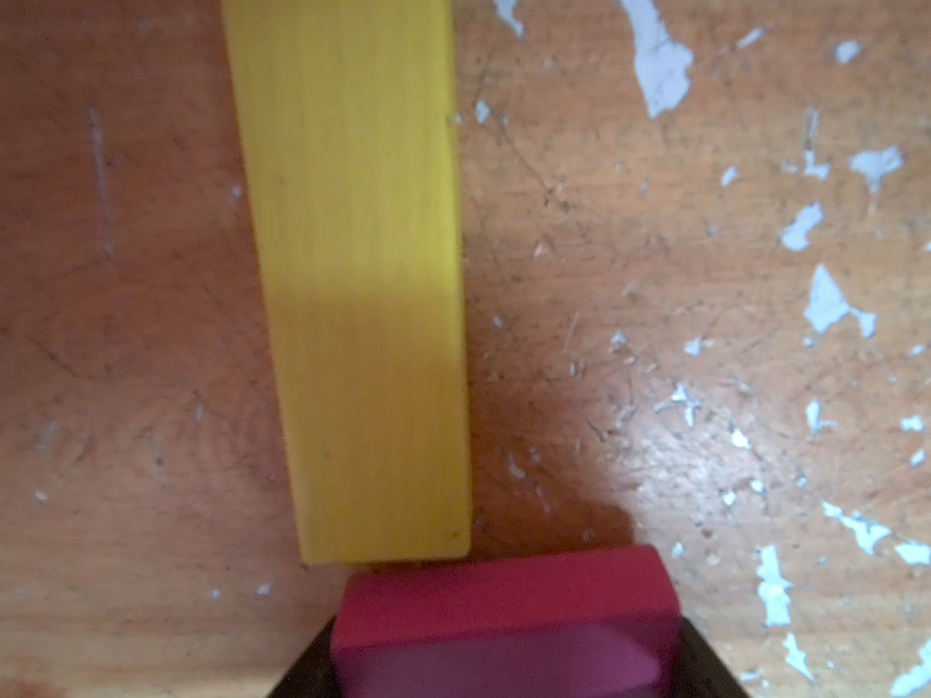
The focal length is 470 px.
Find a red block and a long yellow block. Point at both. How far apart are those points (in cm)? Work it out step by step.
Red block: pixel (468, 647), depth ≈ 7.9 cm
Long yellow block: pixel (339, 44), depth ≈ 6.2 cm
Gap in the image plane ≈ 8.6 cm
Depth gap = 7.9 - 6.2 = 1.7 cm
Straight-line distance = √(gap in the image plane² + depth gap²) = √(8.6² + 1.7²) = 8.8 cm
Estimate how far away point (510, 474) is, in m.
0.092
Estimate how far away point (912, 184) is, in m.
0.083
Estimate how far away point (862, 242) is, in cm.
8.5
